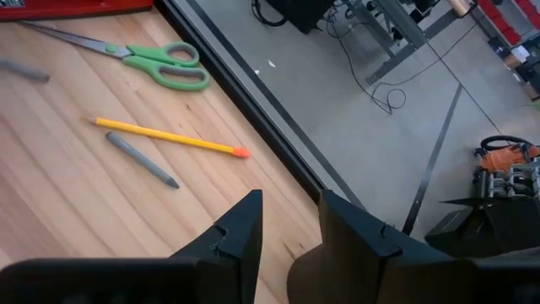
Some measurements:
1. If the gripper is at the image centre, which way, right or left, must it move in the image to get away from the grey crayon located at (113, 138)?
Right
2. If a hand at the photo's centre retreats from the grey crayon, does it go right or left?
Right
